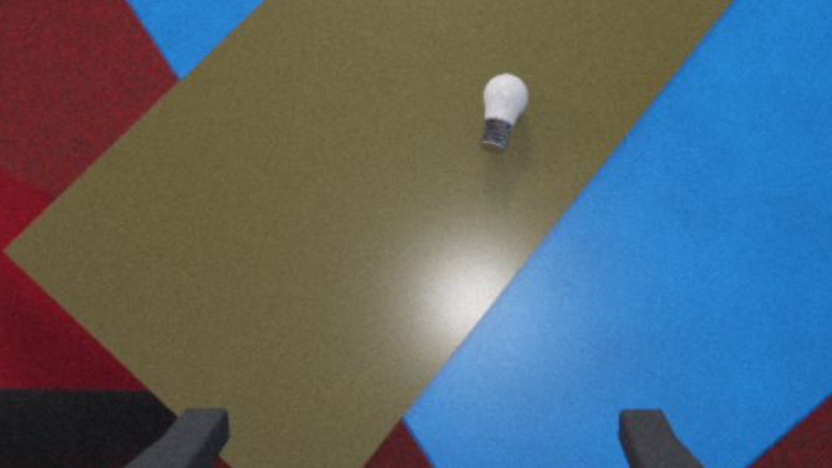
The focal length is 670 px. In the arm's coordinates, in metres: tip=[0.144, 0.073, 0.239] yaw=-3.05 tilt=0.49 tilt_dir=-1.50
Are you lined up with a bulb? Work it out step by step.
Bulb: at (502, 111)
Spot straight below the gripper: (450, 404)
Gap right in the picture ≈ 0.029 m
Gap up in the picture ≈ 0.166 m
Picture right, in the arm's axes = (cos(yaw), sin(yaw)) = (cos(-3.05), sin(-3.05)) = (-0.996, -0.091)
Picture up, in the arm's axes = (-sin(yaw), cos(yaw)) = (0.091, -0.996)
Move = gap right * picture right + gap up * picture up = 0.029 * (-0.996, -0.091) + 0.166 * (0.091, -0.996) = (-0.014, -0.168) m
Goal = tip + move = (0.144, 0.073) + (-0.014, -0.168) = (0.130, -0.095) m
Distance to move = sqrt((-0.014)^2 + (-0.168)^2) = 0.169 m
Lined up (within 0.02 m)? 0.169 >= 0.02, so no
